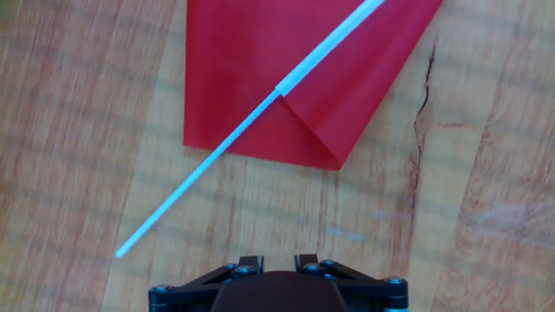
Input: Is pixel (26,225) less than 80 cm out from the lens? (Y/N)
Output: Y
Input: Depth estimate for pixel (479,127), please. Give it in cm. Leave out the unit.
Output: 32.3
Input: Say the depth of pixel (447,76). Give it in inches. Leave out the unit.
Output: 12.7
